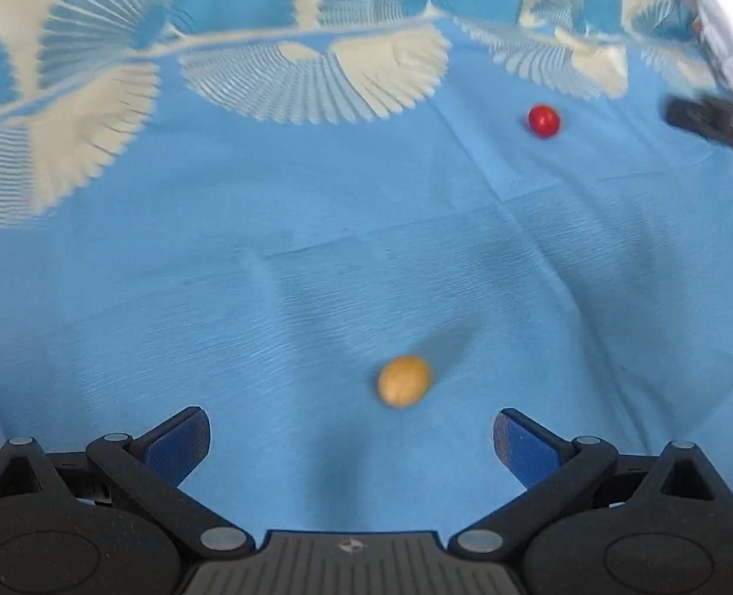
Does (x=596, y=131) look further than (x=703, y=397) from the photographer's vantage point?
Yes

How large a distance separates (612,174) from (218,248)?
1.088ft

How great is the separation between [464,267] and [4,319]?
0.310 meters

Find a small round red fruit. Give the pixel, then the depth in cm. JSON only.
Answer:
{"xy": [543, 119], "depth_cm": 33.6}

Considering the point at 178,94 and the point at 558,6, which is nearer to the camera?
the point at 178,94

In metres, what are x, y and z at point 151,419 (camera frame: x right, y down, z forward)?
(-0.113, 0.064, 0.205)

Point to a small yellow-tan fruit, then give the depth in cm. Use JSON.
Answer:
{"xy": [404, 382], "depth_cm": 21.3}

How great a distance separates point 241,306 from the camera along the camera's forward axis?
0.796 ft

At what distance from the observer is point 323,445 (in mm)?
208

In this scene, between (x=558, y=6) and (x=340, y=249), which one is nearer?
(x=340, y=249)

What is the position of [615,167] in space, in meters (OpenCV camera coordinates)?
(0.228, -0.120, 0.343)

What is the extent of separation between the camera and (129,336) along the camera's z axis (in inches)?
8.93

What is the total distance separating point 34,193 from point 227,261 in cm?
18.8

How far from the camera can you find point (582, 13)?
48.9cm

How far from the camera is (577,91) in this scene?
396mm

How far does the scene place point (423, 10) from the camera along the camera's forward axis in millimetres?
414

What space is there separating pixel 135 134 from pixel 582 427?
1.270 ft

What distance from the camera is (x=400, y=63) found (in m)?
0.370

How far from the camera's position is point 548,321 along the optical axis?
25.5 centimetres
